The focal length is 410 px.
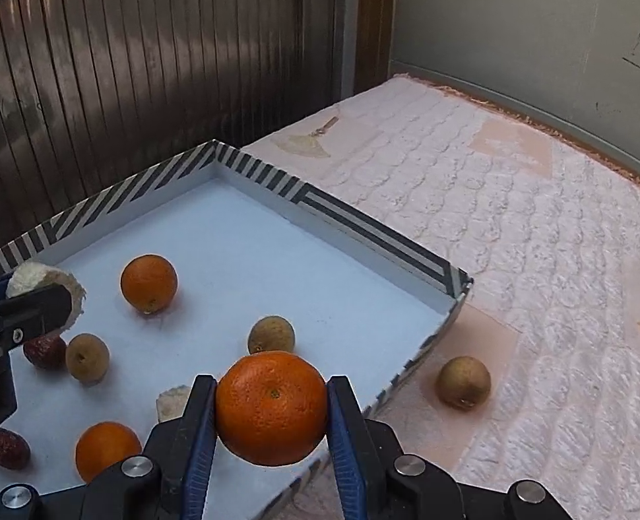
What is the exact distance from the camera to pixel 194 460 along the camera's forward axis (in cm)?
7.7

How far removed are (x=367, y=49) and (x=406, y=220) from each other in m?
0.533

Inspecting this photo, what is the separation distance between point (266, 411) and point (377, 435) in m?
0.029

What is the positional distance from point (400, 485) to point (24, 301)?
135 mm

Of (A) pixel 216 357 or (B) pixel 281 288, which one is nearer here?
(A) pixel 216 357

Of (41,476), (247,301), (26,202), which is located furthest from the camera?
(26,202)

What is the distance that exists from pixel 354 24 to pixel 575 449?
0.702 m

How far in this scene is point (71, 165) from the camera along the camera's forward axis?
1.194 feet

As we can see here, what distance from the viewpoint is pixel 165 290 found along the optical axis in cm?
20.8

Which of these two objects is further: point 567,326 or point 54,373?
point 567,326

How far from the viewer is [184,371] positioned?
0.194m

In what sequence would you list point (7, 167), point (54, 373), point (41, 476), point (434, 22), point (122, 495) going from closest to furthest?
point (122, 495) → point (41, 476) → point (54, 373) → point (7, 167) → point (434, 22)

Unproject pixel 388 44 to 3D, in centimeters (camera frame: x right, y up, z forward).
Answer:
(14.9, 42.8, 72.5)

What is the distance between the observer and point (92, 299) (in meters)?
0.222

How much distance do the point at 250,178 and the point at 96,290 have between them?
13.8cm

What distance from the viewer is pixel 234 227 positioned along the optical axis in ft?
0.921

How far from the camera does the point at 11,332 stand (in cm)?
10.3

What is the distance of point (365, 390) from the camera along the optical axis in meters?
0.197

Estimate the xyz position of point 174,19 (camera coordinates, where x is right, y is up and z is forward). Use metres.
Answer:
(-0.156, 0.282, 0.388)

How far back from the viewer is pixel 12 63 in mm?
257

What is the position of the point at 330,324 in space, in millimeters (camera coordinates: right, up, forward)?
(6, -36, 226)

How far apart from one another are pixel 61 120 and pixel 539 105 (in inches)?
29.10

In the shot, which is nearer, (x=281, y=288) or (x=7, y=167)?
(x=281, y=288)
